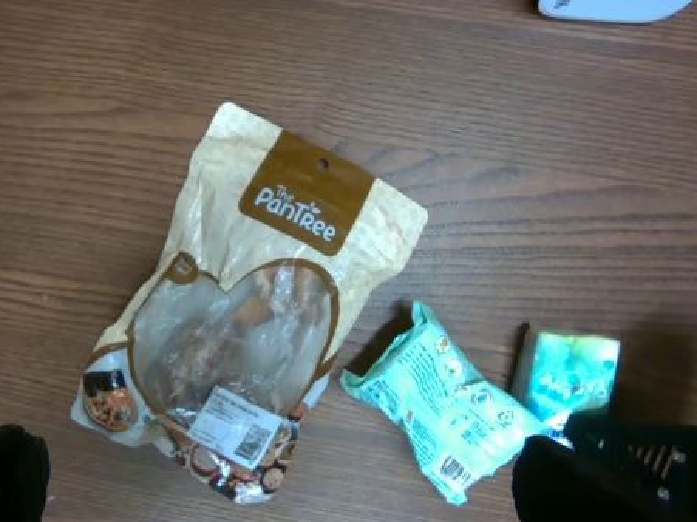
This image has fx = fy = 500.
(1) Closer to the jaws, the teal packet at x=467, y=425 or is it the tan Pantree snack bag at x=295, y=230?
Solution: Pretty sure it's the tan Pantree snack bag.
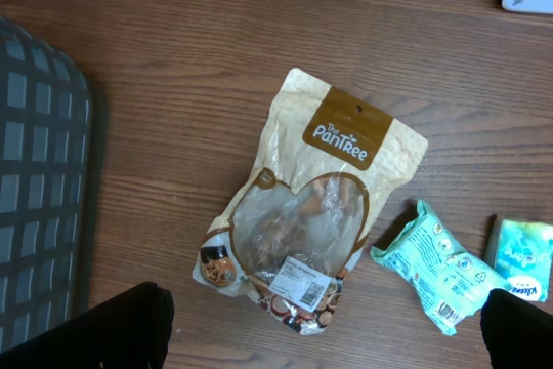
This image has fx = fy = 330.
(2) Closer to the jaws, the grey basket at x=43, y=96 or is it the tan Pantree snack bag at x=339, y=154?
Solution: Pretty sure it's the tan Pantree snack bag.
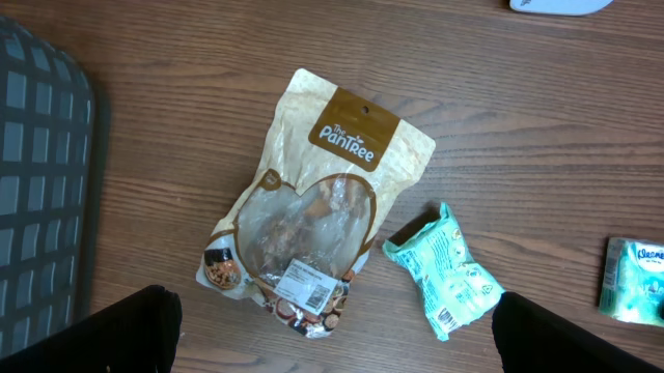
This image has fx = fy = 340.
(3) Closer to the jaws, the tan Pantree snack bag at x=347, y=154 or is it the teal packet at x=462, y=290?
Solution: Pretty sure it's the tan Pantree snack bag.
